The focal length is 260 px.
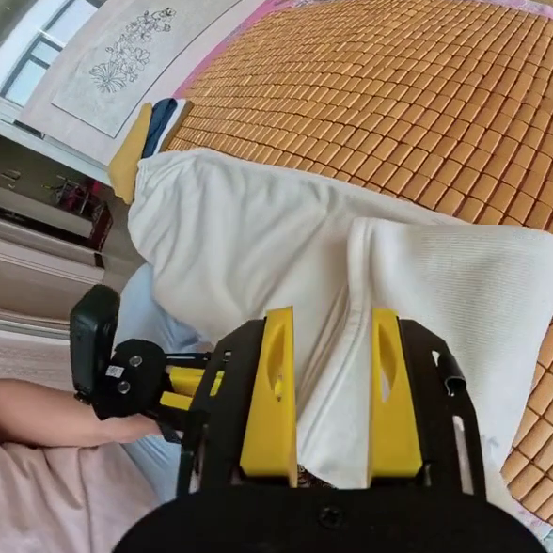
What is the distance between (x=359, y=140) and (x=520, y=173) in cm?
23.0

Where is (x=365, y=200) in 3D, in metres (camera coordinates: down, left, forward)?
(-0.091, -0.100, 0.290)

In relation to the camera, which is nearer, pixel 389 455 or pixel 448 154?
pixel 389 455

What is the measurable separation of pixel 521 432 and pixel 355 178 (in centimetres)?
36.8

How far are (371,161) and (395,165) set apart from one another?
0.122ft

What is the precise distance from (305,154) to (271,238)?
15.9 centimetres

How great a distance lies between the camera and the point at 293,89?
1.602ft

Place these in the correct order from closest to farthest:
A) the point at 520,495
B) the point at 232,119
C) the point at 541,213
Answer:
the point at 520,495, the point at 541,213, the point at 232,119

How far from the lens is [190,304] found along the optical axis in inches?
16.22

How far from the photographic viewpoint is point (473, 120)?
0.268 m

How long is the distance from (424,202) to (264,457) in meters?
0.315

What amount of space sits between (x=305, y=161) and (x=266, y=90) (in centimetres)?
29.9

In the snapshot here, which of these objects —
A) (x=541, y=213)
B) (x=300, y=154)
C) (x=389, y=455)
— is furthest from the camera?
(x=300, y=154)

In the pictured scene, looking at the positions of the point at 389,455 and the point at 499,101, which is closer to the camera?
the point at 389,455

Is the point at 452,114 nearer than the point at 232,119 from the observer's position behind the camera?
Yes

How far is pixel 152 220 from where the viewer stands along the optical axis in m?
0.565

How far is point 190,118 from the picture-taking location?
0.728 m

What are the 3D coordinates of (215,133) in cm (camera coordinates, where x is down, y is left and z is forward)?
(-34.4, 15.7, 59.2)

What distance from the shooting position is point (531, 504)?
0.109 m

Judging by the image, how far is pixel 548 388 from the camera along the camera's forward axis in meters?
0.144

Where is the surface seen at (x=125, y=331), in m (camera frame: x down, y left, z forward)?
(0.097, 0.300, 0.473)

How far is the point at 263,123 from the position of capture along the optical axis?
0.499 m

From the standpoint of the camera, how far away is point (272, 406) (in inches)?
2.81
